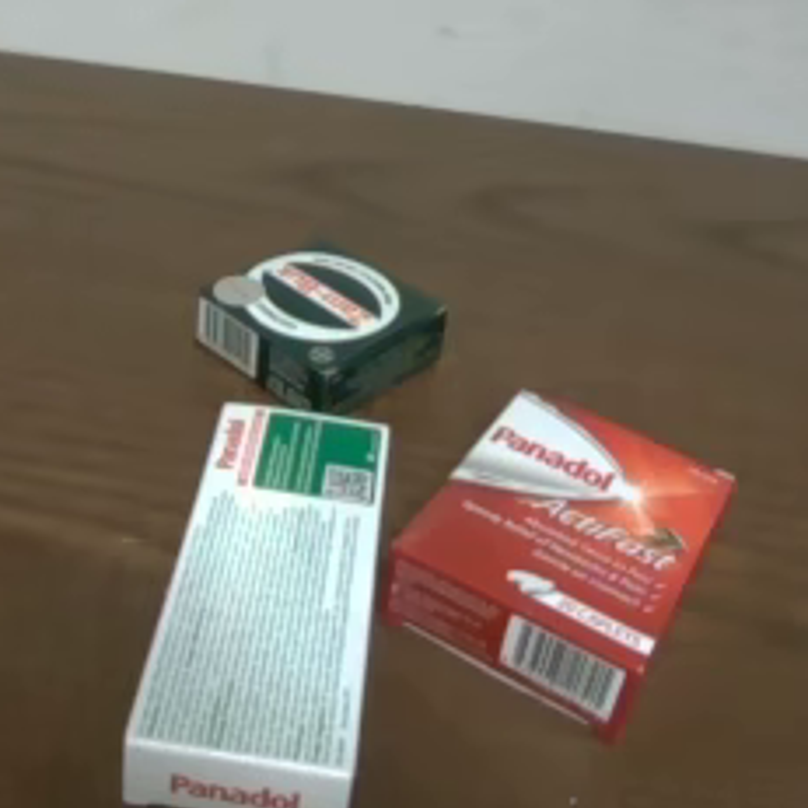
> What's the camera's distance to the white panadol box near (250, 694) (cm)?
About 25.7 centimeters from the camera.
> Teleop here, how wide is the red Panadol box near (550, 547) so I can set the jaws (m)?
Approximately 0.069 meters.
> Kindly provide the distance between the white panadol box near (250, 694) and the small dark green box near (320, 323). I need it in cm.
About 14.9 centimeters apart.
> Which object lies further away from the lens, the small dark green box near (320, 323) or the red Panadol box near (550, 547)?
That's the small dark green box.
